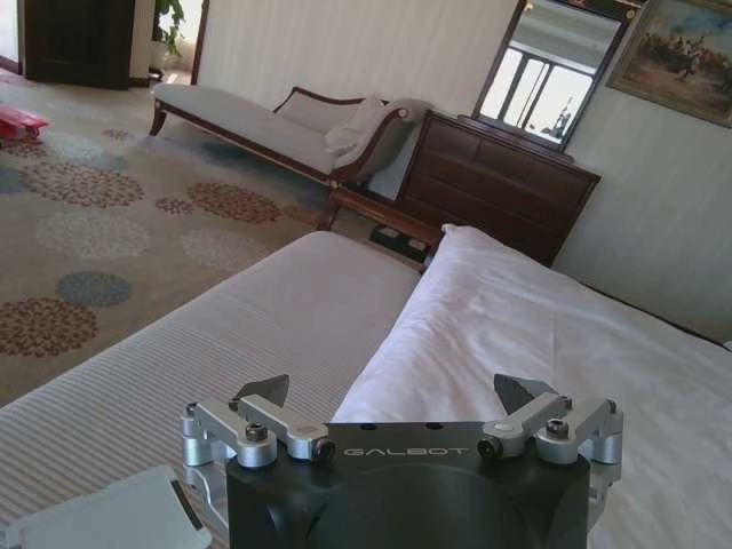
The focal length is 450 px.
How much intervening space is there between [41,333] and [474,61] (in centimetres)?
298.2

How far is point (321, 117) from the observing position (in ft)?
11.16

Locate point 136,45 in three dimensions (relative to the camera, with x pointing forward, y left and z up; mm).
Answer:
(4090, 2129, 2155)

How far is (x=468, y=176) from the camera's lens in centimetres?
293.8

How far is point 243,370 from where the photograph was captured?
89.2cm

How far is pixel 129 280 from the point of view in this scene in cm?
173.8

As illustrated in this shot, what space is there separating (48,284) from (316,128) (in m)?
2.30

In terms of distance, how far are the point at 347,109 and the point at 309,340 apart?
2.70 metres

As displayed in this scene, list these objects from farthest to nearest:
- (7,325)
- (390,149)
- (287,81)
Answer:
(287,81)
(390,149)
(7,325)

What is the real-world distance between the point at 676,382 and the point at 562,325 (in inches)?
11.46

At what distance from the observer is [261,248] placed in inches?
91.77

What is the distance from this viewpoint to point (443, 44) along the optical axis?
3.14 meters

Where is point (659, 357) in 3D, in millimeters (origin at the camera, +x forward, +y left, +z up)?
(1180, -764, -203)

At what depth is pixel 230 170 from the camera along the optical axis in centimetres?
316.6

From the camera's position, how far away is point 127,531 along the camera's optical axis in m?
0.56

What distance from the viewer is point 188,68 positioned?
488.1cm

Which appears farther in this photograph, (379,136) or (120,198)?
(379,136)

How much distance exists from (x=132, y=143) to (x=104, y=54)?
1.43 meters

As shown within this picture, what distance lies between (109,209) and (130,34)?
265.8cm

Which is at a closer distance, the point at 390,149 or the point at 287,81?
the point at 390,149

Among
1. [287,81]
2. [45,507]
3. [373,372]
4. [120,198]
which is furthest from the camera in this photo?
[287,81]

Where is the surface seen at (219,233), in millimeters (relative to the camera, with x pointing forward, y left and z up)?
(2323, 774, 240)

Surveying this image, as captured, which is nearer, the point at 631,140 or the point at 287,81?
the point at 631,140
